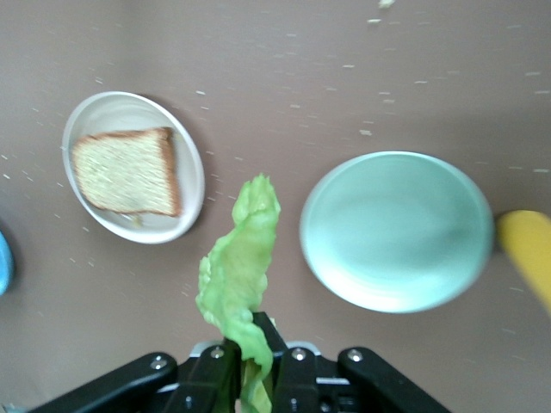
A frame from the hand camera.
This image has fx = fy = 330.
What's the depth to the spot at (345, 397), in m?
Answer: Around 0.096 m.
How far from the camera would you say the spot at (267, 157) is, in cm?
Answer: Around 39.9 cm.
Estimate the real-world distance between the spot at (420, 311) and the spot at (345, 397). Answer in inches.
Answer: Around 14.8 in.
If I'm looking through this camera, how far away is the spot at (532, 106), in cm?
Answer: Around 31.6 cm.
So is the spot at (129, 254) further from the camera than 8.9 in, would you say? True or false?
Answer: True.
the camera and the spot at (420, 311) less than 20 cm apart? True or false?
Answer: False.
